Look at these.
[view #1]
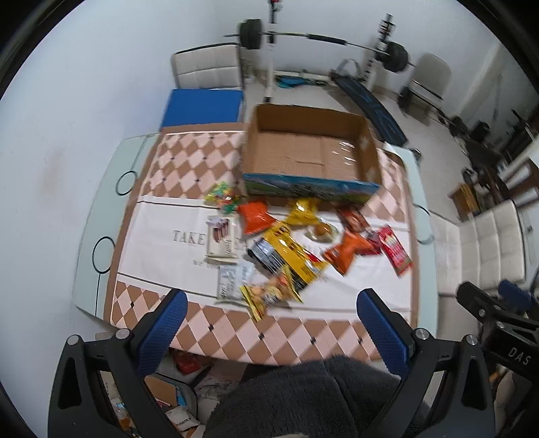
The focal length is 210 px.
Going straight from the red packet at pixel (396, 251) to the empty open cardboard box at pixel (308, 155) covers 0.37 m.
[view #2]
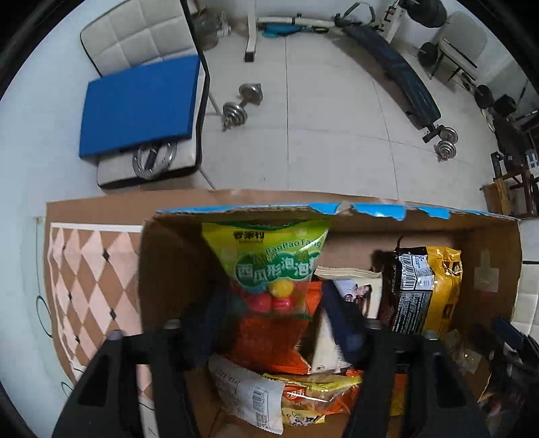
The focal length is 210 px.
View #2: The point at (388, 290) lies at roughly 0.17 m from the camera.
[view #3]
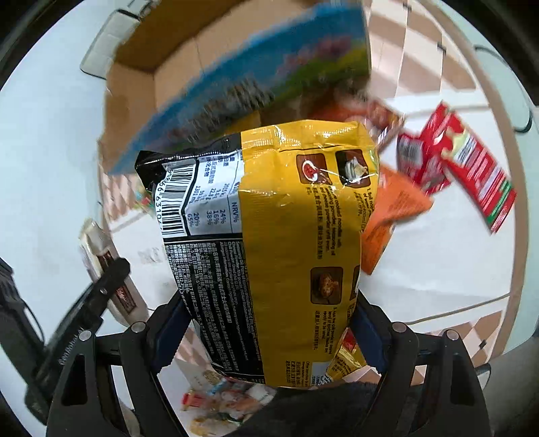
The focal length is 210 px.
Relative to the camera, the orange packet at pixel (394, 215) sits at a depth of 0.19 m.
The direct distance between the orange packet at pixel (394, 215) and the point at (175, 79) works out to 0.43 m.
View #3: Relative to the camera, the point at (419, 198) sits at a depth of 0.18 m.
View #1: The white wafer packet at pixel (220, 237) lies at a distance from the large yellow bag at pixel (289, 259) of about 0.17 m.
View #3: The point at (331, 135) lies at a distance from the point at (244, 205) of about 0.05 m.
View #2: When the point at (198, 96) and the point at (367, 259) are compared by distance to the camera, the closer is the point at (367, 259).
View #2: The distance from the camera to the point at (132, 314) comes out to 0.19 m.
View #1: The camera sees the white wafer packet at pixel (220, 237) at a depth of 0.49 m.
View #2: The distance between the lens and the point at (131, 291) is 0.20 m.
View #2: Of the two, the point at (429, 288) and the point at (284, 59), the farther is the point at (284, 59).
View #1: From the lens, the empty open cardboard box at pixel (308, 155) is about 0.58 m away.
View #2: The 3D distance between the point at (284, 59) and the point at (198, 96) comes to 0.94 m.
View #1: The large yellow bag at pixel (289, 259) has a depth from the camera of 0.45 m.
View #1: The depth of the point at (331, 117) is 0.52 m.
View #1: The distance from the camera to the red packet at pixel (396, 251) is 0.48 m.
